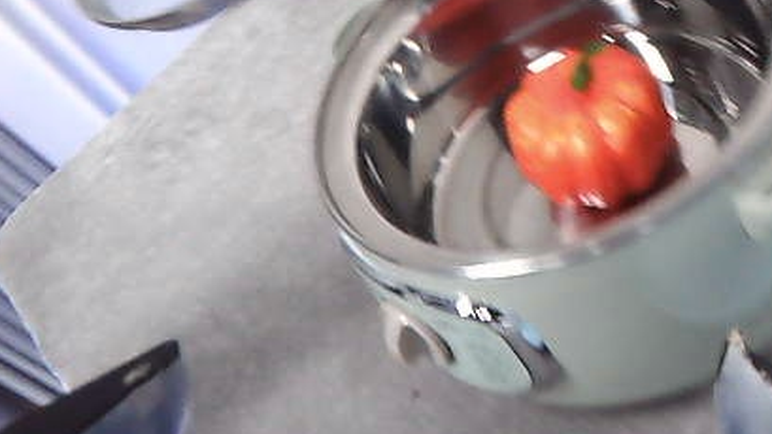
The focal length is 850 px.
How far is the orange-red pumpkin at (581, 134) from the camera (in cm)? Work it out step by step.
True size ≈ 7.2 cm
Edges: (519, 166), (659, 96)
Size in the image = √((659 − 519)² + (166 − 96)²) = 157 px
Distance from the camera = focal length × true size ÷ size in the image = 850 × 7.2 ÷ 157 = 39.0 cm
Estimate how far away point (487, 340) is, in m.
0.347
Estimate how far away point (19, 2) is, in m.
1.258
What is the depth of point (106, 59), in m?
1.364
